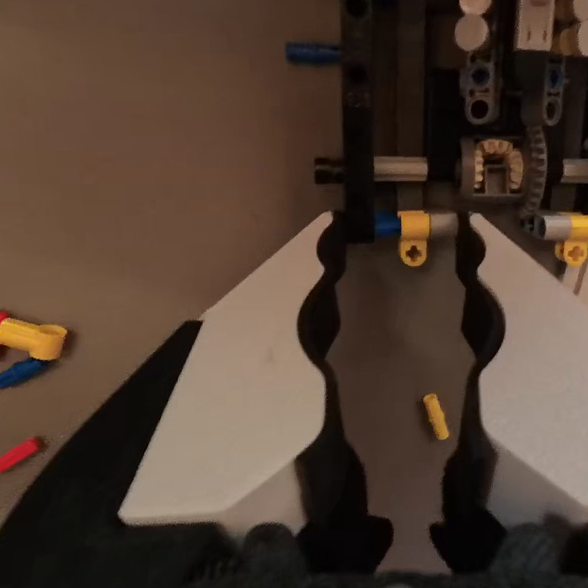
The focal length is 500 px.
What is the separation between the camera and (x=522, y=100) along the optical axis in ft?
0.397

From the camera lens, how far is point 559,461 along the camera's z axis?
6.3cm

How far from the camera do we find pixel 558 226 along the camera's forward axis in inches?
5.10

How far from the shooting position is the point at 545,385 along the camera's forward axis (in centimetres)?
7.4

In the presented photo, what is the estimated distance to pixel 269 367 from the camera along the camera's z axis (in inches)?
3.45

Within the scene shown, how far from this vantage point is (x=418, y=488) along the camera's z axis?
0.183 meters

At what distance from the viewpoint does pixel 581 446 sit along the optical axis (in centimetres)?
6.4
